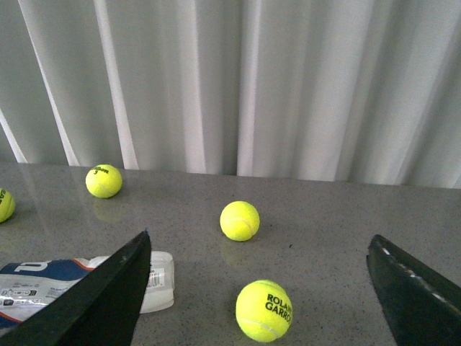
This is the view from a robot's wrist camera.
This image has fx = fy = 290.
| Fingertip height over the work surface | 28 cm. |
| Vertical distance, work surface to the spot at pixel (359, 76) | 24 cm. |
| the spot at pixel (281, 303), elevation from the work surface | 6 cm. |
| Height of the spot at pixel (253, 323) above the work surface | 5 cm. |
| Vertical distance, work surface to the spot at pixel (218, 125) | 13 cm. |
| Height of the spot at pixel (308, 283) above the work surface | 0 cm. |
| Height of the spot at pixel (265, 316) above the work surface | 5 cm. |
